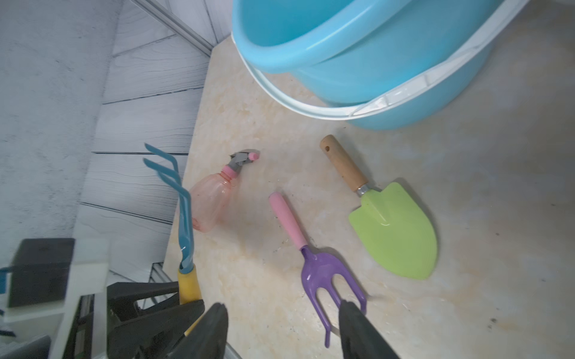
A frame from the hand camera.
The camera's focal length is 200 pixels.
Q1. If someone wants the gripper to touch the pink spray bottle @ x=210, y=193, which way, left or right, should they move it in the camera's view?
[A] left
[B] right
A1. A

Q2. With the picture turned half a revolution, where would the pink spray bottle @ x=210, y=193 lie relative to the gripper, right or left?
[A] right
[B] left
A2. A

